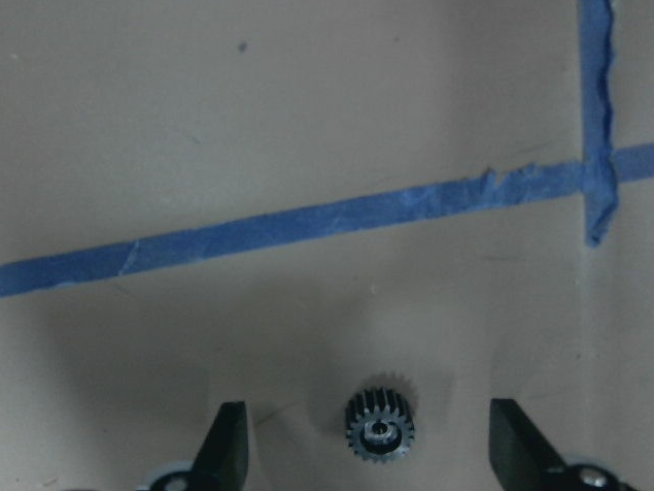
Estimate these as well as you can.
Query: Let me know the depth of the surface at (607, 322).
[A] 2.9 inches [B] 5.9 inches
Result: [B] 5.9 inches
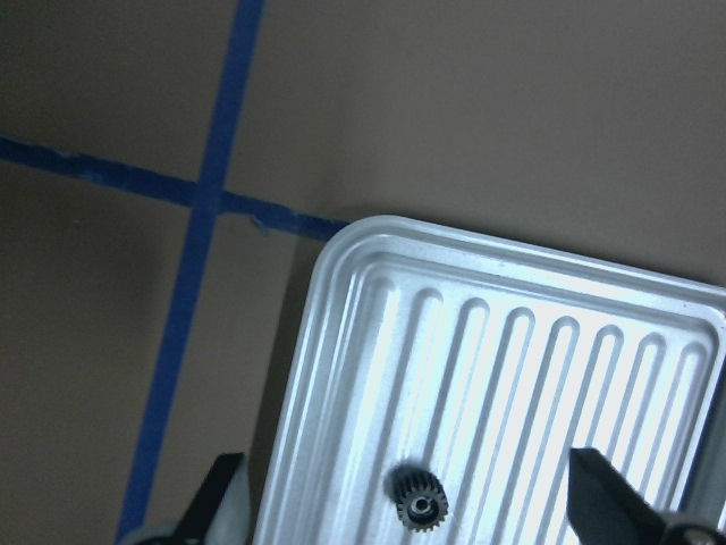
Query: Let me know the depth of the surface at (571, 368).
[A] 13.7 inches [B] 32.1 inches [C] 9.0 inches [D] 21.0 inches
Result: [C] 9.0 inches
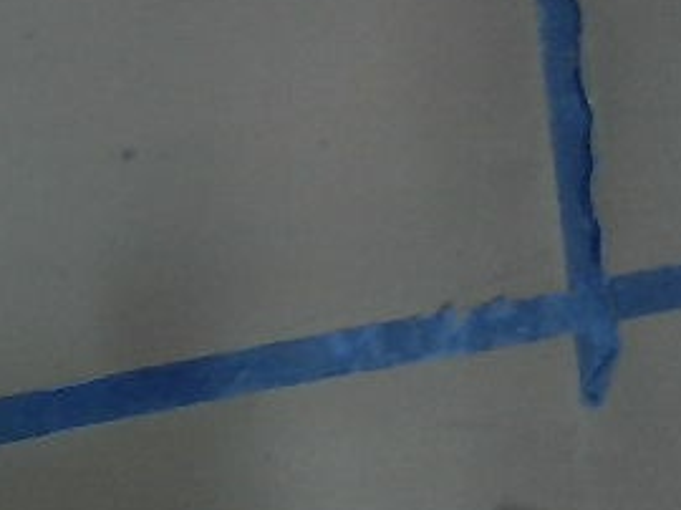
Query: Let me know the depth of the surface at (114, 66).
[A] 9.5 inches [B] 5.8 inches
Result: [A] 9.5 inches
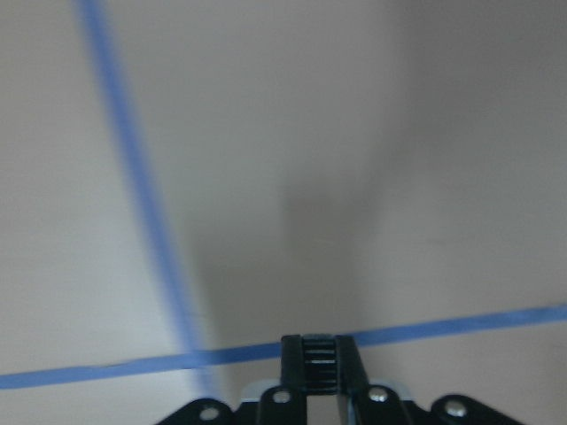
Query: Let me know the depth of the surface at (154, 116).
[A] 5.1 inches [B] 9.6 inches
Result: [B] 9.6 inches
